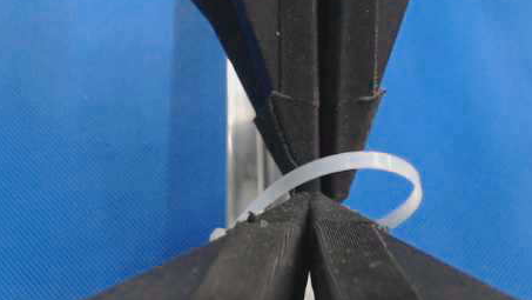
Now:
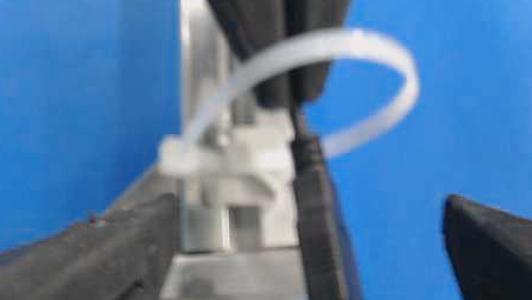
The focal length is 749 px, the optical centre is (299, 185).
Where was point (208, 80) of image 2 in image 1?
[248, 184]
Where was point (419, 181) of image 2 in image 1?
hidden
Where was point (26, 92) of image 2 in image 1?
[94, 190]
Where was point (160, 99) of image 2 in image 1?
[205, 198]
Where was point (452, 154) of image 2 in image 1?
[450, 249]
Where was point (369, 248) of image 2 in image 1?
out of view
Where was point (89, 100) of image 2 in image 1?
[147, 198]
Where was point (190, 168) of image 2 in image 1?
hidden
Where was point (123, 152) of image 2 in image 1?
[174, 241]
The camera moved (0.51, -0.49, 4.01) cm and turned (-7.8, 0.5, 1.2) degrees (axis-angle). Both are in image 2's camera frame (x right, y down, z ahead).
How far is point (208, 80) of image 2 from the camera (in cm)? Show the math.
In image 1: (248, 184)
Lens distortion: small
Corrected for the turn = (248, 184) rotated by (7.8, -0.5, -1.2) degrees = (240, 83)
Disparity in x = 240 - 208 = 32 px
Pixels from centre = 240 - 299 = -59 px
Depth = (focal length * move right - pixels from centre * move ahead) / disparity = (749 * 0.51 - (-59) * 4.01) / 32 = (381.99 - (-236.59)) / 32 = 618.58 / 32 = 19.3 cm
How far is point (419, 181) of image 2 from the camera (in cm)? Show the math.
In image 1: hidden, so can't triangulate
Depth ≈ 21.2 cm
